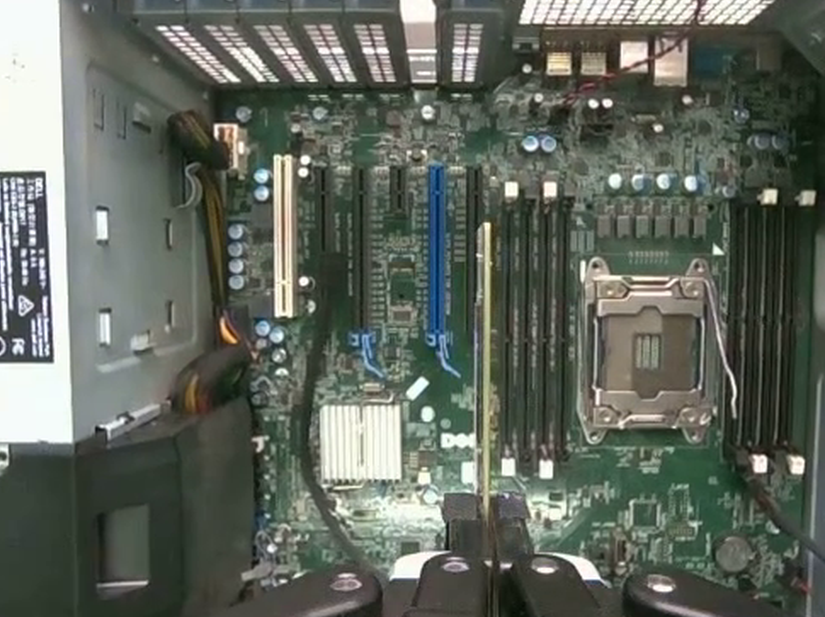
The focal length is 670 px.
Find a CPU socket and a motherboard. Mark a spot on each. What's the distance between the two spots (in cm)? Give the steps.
CPU socket: pixel (642, 362), depth ≈ 36.8 cm
Motherboard: pixel (570, 289), depth ≈ 36.8 cm
Gap in the image plane ≈ 5.6 cm
Depth gap = 36.8 - 36.8 = 0.0 cm
Distance = √(gap in the image plane² + depth gap²) = √(5.6² + 0.0²) = 5.6 cm
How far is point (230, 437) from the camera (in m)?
0.32
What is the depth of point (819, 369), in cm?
36.3
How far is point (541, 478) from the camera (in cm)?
37.4
